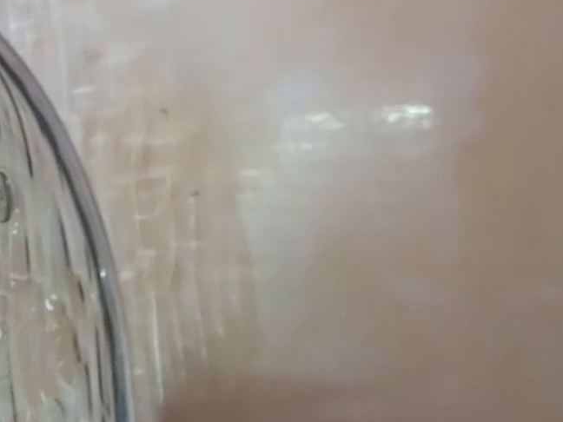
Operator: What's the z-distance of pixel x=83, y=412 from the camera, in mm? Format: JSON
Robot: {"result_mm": 105}
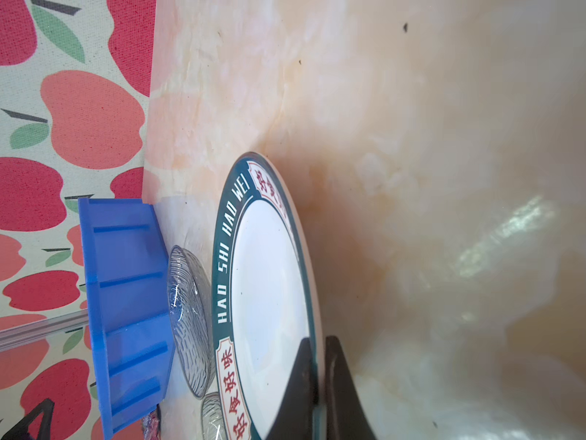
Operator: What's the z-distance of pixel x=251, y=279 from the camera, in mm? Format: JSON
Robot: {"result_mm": 182}
